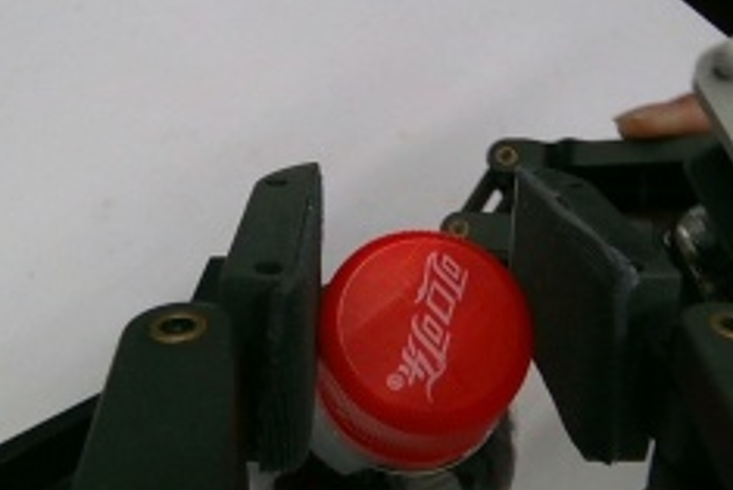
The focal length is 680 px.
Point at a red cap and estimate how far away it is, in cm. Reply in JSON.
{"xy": [422, 341], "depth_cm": 9.4}
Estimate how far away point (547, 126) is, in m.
0.384
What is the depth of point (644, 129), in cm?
16.0
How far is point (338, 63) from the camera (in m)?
0.370
